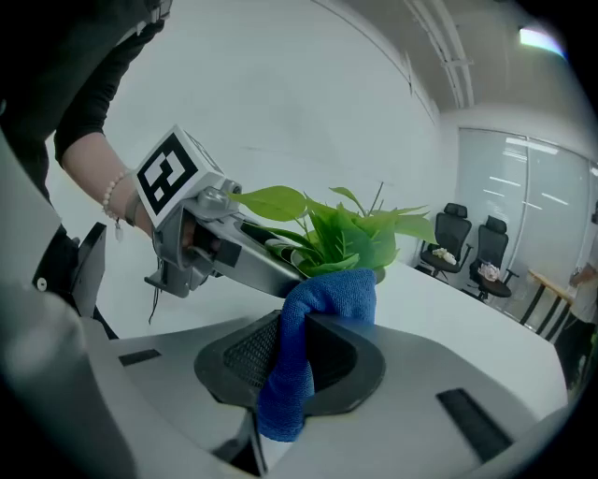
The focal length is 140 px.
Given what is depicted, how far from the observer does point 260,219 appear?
0.497 m

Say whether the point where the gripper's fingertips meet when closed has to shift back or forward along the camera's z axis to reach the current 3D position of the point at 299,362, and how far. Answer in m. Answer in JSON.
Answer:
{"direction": "back", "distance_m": 0.025}

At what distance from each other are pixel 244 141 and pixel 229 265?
46.0 cm

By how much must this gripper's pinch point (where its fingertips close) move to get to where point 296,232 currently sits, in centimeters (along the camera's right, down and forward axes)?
(0.5, -8.3, 47.7)

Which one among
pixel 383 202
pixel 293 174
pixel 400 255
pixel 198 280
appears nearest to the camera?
pixel 198 280

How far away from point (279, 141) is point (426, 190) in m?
1.813

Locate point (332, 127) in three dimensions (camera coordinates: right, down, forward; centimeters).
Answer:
(15.5, -49.6, 52.3)

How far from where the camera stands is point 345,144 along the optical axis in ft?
1.908

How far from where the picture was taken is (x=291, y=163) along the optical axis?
1.627 feet

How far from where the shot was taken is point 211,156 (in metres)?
0.367

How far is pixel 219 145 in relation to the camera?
36.7 cm

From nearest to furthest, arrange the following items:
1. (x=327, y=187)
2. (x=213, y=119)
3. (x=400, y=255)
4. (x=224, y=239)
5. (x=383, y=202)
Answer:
(x=224, y=239) < (x=213, y=119) < (x=327, y=187) < (x=383, y=202) < (x=400, y=255)

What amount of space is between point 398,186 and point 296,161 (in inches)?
34.89

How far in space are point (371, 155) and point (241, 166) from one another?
2.294ft

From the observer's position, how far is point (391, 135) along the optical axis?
2.376 ft

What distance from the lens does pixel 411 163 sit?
94.2 centimetres

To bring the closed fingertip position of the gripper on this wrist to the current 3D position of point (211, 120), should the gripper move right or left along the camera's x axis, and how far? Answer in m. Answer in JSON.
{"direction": "left", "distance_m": 0.262}

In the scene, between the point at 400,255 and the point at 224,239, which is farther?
the point at 400,255

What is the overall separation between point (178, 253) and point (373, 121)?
3.343 ft

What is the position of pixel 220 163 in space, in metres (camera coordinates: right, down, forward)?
(-0.241, -0.242, 0.386)

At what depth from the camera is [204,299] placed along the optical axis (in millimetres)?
299

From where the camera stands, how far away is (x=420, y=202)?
1.266 m

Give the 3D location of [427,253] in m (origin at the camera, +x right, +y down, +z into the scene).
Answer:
(1.709, 0.173, 1.476)

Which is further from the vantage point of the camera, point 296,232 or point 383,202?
point 383,202

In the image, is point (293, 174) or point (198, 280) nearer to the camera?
point (198, 280)

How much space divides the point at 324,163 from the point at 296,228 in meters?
0.309

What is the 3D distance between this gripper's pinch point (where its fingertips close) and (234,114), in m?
0.559
